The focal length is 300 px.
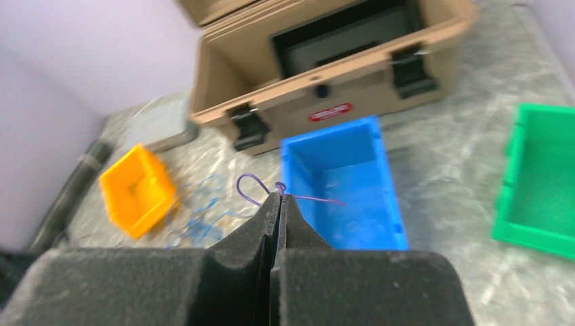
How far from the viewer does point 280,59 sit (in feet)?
1.945

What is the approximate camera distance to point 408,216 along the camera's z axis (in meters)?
0.457

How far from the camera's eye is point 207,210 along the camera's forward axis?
2.000 ft

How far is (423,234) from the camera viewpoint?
436mm

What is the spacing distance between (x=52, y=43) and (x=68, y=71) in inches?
3.59

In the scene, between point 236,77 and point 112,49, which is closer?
point 236,77

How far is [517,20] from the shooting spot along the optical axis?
55.0 cm

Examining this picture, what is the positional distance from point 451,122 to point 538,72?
16.2 centimetres

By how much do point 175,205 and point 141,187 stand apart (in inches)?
5.21

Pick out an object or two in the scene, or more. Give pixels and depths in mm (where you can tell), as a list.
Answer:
- thin purple strand (239,185)
- blue bin (339,142): 469 mm
- green bin (508,183): 355 mm
- orange bin (135,189): 713 mm
- open tan case (304,87): 430 mm

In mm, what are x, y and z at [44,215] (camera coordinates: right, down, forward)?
(-654, 142, 766)

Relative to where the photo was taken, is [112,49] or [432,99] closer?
[432,99]

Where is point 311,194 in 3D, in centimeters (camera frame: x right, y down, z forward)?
(3.3, 5.7, 51.3)

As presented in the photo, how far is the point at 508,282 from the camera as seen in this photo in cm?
37.4

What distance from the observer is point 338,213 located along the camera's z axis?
0.497 meters

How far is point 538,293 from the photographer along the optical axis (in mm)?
358

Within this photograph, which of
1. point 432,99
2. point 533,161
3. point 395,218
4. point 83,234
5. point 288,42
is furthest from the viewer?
point 83,234

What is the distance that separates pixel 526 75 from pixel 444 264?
0.615 meters
